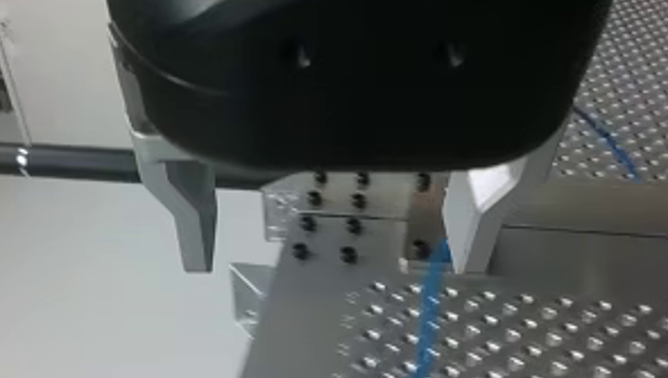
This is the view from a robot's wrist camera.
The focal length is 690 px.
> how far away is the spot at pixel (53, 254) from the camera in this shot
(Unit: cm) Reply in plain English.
It's 153.7 centimetres away.
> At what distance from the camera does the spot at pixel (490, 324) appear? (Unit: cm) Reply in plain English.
36.9 centimetres, roughly.
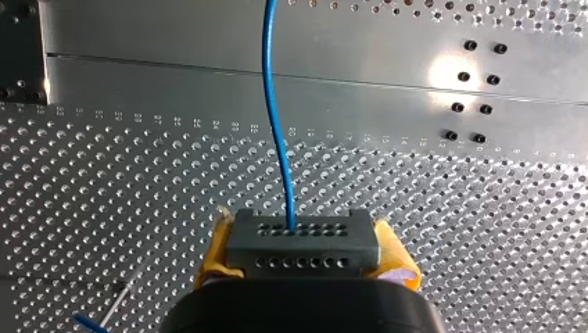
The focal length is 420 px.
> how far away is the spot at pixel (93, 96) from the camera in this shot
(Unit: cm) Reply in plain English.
It's 42.6 centimetres away.
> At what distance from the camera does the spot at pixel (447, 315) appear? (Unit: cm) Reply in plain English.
51.0 centimetres, roughly.
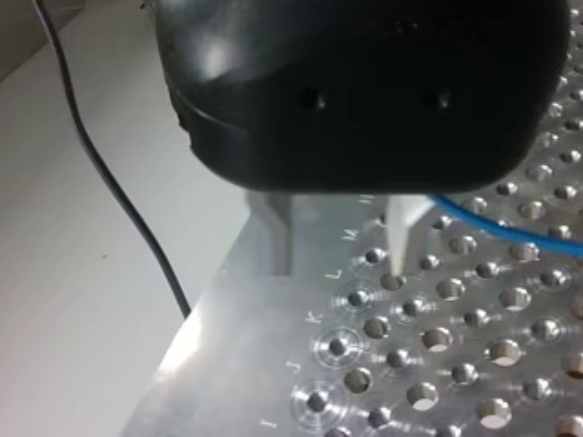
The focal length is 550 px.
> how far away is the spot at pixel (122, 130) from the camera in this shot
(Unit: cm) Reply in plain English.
It's 181.3 centimetres away.
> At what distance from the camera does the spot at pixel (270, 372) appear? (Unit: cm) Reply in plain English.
18.3 centimetres, roughly.
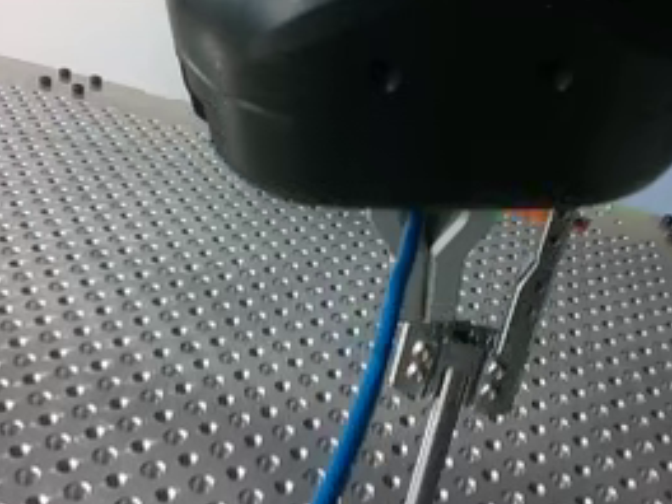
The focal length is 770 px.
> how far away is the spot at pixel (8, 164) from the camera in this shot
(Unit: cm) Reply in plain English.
It's 52.3 centimetres away.
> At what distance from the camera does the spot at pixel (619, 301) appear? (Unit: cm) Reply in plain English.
48.5 centimetres, roughly.
